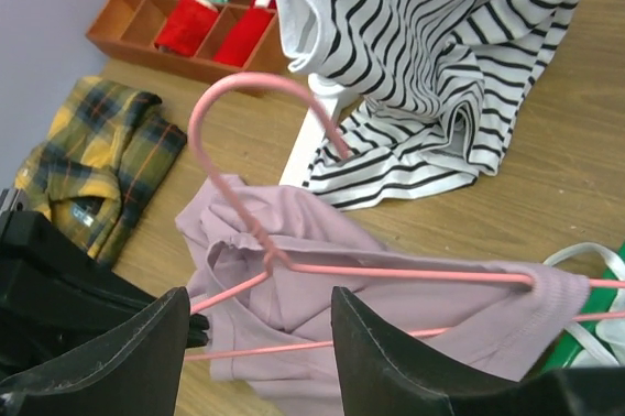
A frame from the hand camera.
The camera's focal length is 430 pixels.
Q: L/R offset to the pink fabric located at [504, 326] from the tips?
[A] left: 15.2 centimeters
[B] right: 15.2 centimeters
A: [B] right: 15.2 centimeters
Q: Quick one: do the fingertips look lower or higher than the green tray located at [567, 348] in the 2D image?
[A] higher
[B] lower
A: [A] higher
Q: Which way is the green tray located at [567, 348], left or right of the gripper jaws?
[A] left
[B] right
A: [B] right
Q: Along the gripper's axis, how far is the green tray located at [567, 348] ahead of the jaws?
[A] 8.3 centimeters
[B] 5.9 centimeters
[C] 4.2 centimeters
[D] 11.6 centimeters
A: [C] 4.2 centimeters
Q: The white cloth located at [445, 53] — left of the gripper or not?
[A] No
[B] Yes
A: [A] No
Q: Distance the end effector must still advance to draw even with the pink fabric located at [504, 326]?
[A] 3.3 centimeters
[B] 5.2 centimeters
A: [B] 5.2 centimeters
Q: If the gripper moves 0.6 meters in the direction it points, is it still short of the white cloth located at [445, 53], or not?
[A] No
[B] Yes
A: [A] No
